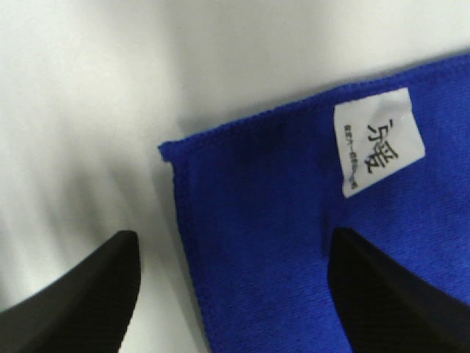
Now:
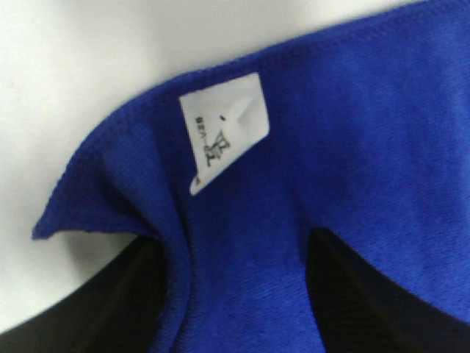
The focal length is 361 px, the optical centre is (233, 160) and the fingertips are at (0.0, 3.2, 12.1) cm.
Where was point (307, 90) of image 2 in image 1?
[448, 107]
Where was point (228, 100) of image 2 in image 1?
[377, 111]
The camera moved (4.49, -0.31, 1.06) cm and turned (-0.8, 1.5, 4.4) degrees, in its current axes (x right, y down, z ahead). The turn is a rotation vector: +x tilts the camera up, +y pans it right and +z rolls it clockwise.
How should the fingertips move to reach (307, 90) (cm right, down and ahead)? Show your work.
Match in image 1: (448, 107)
Lens distortion: small
With the camera's turn undone = (448, 107) rotated by (0.8, -1.5, -4.4) degrees = (431, 87)
Shift in x = 431 - 307 = 124 px
Pixels from centre = 431 - 233 = 198 px
Depth = (focal length * move right - pixels from centre * move ahead) / shift = (361 * 4.49 - 198 * 1.06) / 124 = (1620.89 - 209.88) / 124 = 1411.01 / 124 = 11.4 cm
Right of the camera = (x - centre x) * depth / focal length = (307 - 233) * 11.4 / 361 = 2.3 cm
Down from the camera = (y - centre y) * depth / focal length = (90 - 160) * 11.4 / 361 = -2.2 cm
From the fingertips = (right, down, depth) - fingertips = (2.3, -2.2, 11.4) - (0.0, 3.2, 12.1) = (2.3, -5.4, -0.7) cm
Would the fingertips close on that exact spot? no
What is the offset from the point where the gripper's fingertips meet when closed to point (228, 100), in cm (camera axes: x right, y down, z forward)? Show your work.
Match in image 1: (377, 111)
Lens distortion: small
With the camera's turn undone = (377, 111) rotated by (0.8, -1.5, -4.4) degrees = (362, 96)
Shift in x = 362 - 228 = 134 px
Pixels from centre = 362 - 233 = 129 px
Depth = (focal length * move right - pixels from centre * move ahead) / shift = (361 * 4.49 - 129 * 1.06) / 134 = (1620.89 - 136.74) / 134 = 1484.15 / 134 = 11.1 cm
Right of the camera = (x - centre x) * depth / focal length = (228 - 233) * 11.1 / 361 = -0.2 cm
Down from the camera = (y - centre y) * depth / focal length = (100 - 160) * 11.1 / 361 = -1.8 cm
From the fingertips = (right, down, depth) - fingertips = (-0.2, -1.8, 11.1) - (0.0, 3.2, 12.1) = (-0.2, -5.0, -1.0) cm
Would the fingertips close on that exact spot? no
